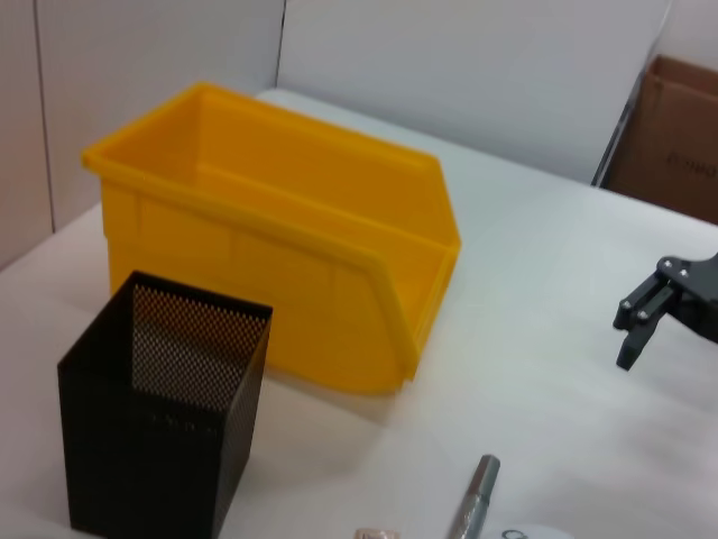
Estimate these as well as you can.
<question>The trash can seen at (281, 281) farther than the pen holder seen at (168, 421) by? Reply in plain English.</question>
<answer>Roughly 122mm.</answer>
<question>Now find how far the pen holder seen at (168, 421) is from the trash can seen at (281, 281). Reply in plain English.</question>
<answer>They're about 138mm apart.</answer>
<question>Find the distance between pixel (83, 216) and the camera. Reply in plain English.</question>
<answer>557mm from the camera.</answer>
<question>camera to pixel (250, 496) distance pls
Reply in plain English.</question>
<answer>About 374mm.</answer>
